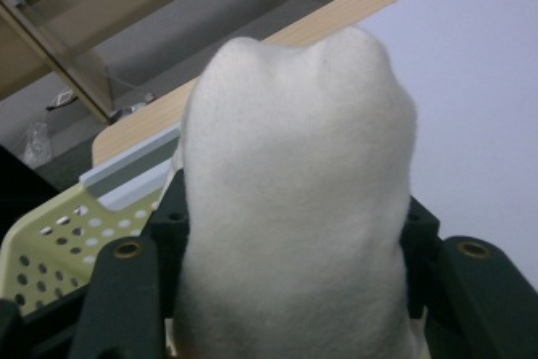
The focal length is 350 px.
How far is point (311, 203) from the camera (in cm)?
6.8
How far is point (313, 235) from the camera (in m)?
0.068
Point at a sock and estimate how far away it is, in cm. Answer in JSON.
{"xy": [295, 206], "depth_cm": 6.8}
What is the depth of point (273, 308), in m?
0.068
